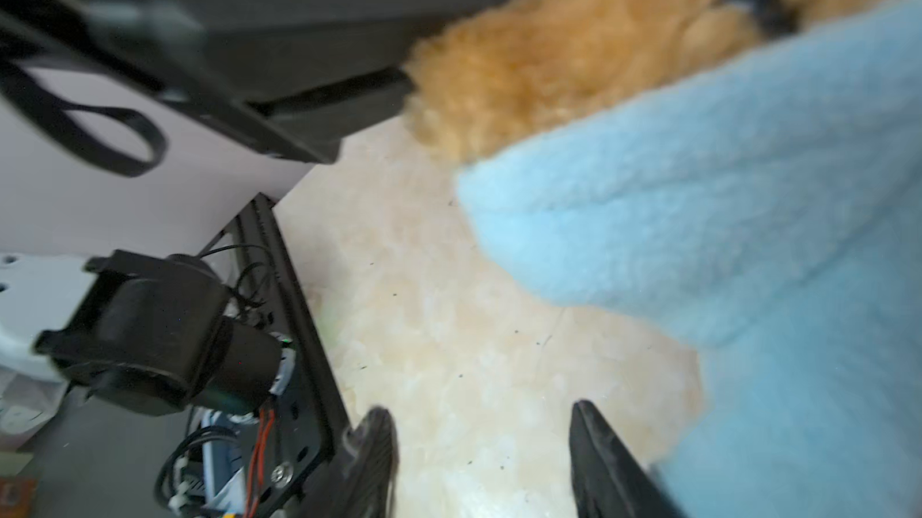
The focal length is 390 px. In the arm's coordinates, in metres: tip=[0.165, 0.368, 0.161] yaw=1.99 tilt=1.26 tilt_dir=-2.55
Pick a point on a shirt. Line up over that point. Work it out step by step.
Shirt: pixel (779, 233)
Going straight down, the gripper lands at: (617, 504)
Error right in the image: about 0.066 m
Error up in the image: about 0.006 m
Image right, in the arm's axes = (cos(yaw), sin(yaw)) = (cos(1.99), sin(1.99)) = (-0.407, 0.913)
Image up, in the arm's axes = (-sin(yaw), cos(yaw)) = (-0.913, -0.407)
Move = error right * image right + error up * image up = 0.066 * (-0.407, 0.913) + 0.006 * (-0.913, -0.407) = (-0.032, 0.058) m
Goal = tip + move = (0.165, 0.368) + (-0.032, 0.058) = (0.133, 0.426) m
Length of the move = sqrt((-0.032)^2 + 0.058^2) = 0.066 m
Lined up to begin with (within 0.02 m)? 0.066 >= 0.02, so no
